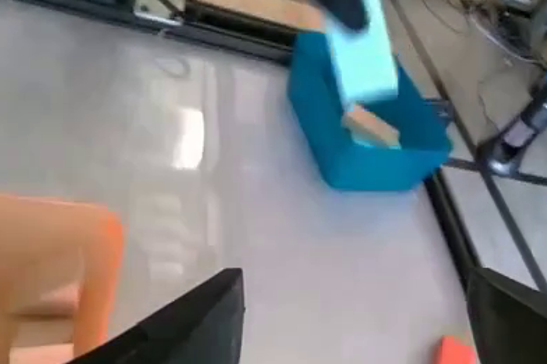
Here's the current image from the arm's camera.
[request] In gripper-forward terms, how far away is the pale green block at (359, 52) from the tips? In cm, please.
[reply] ~14.0 cm.
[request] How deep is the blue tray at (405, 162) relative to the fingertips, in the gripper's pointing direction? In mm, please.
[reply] ~328 mm.
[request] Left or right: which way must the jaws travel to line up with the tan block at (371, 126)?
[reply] Right.
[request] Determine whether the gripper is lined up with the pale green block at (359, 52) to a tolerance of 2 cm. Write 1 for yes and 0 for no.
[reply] 0
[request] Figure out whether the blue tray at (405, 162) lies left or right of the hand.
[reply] Right.
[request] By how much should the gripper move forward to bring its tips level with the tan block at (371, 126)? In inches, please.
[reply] ~15.4 in.
